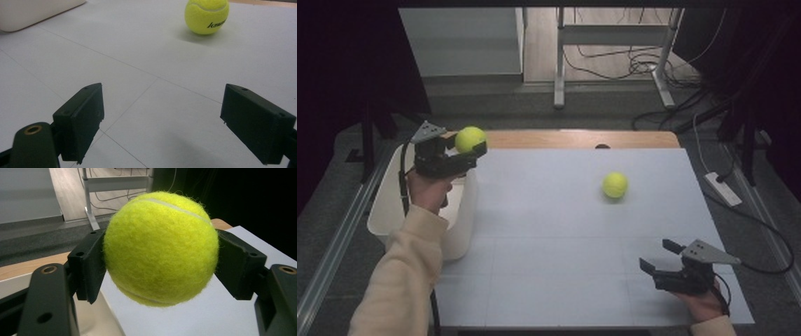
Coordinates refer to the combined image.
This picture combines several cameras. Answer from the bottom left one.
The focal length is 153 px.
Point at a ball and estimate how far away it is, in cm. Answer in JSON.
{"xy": [161, 247], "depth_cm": 7.6}
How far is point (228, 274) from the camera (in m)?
0.090
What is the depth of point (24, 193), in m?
1.325
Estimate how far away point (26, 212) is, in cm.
141.9
